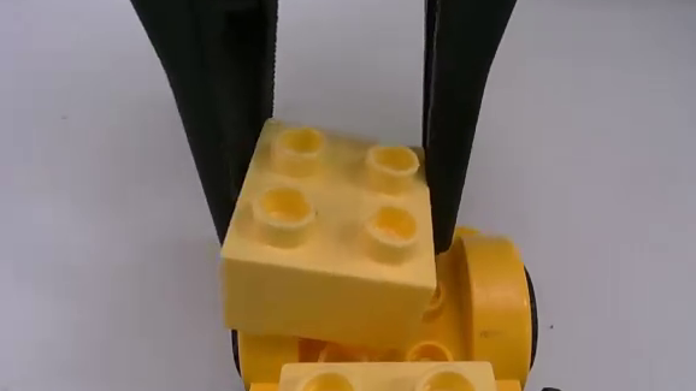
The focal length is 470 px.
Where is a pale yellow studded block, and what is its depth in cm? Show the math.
Position in the image: (329, 258)
Edges: (231, 220), (433, 261)
Span in the image = √((433 - 231)² + (261 - 220)²) = 206 px
Actual span ≈ 3.3 cm
Distance = focal length · actual span / span in the image = 470 · 3.3 / 206 = 7.5 cm
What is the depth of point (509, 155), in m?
0.175
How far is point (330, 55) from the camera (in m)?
0.218
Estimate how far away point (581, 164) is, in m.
0.173
